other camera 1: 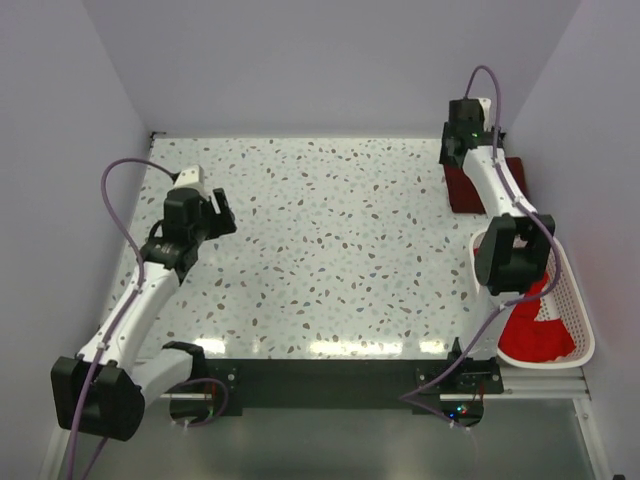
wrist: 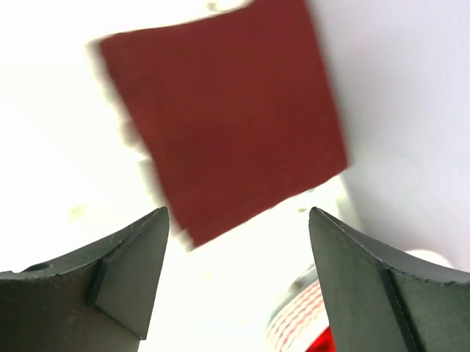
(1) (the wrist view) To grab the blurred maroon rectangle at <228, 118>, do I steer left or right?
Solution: left
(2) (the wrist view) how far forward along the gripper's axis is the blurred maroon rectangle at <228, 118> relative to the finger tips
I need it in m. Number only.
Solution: 0.164
